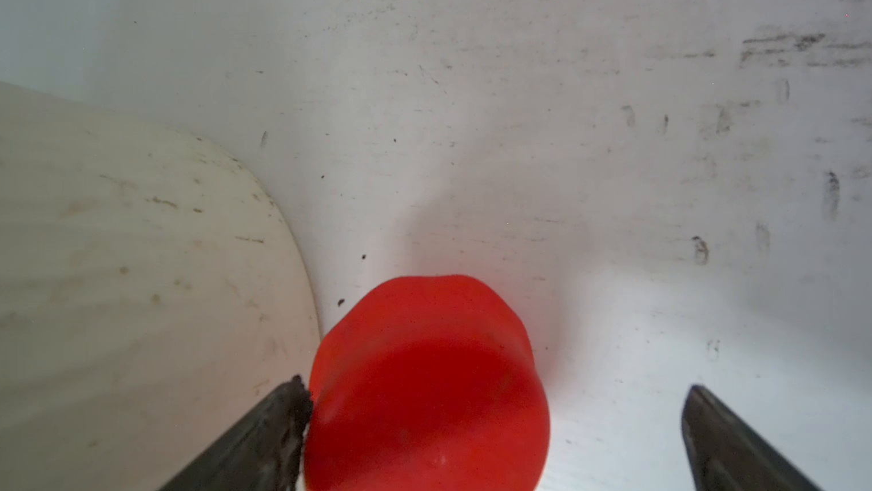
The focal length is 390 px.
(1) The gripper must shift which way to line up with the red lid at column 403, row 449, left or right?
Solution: left
